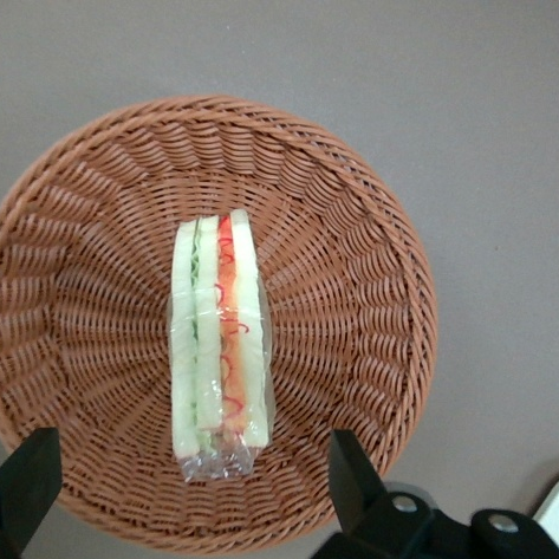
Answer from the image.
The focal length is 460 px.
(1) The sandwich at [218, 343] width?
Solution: Approximately 53mm.
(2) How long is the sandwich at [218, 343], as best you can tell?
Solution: Approximately 137mm.
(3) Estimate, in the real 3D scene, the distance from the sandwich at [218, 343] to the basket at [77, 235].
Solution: About 151mm.
